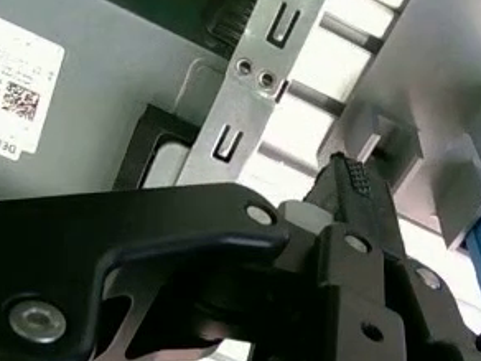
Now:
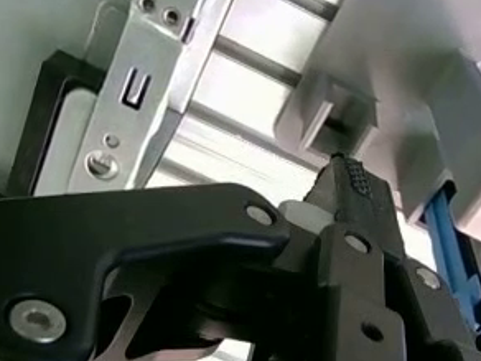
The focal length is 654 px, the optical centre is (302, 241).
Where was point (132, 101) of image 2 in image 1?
[223, 155]
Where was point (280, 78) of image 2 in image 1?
[325, 107]
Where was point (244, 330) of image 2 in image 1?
on the gripper
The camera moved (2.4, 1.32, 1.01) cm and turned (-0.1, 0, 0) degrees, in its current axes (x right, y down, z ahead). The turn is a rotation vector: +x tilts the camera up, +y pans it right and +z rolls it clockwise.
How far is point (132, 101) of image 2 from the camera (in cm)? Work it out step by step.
In image 1: (223, 155)
Lens distortion: small
Without the rotation = (223, 155) rotated by (0.1, 0, 0) degrees = (223, 154)
Parallax in x = 223 - 132 = 91 px
Pixels from centre = 223 - 302 = -79 px
Depth = (focal length * move right - pixels from centre * move ahead) / parallax = (654 * 2.4 - (-79) * 1.01) / 91 = (1569.6 - (-79.79)) / 91 = 1649.39 / 91 = 18.1 cm
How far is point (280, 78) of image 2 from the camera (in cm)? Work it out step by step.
In image 1: (325, 107)
Lens distortion: small
Without the rotation = (325, 107) rotated by (0.1, 0, 0) degrees = (325, 106)
Parallax in x = 325 - 280 = 45 px
Pixels from centre = 325 - 302 = 23 px
Depth = (focal length * move right - pixels from centre * move ahead) / parallax = (654 * 2.4 - 23 * 1.01) / 45 = (1569.6 - 23.23) / 45 = 1546.37 / 45 = 34.4 cm
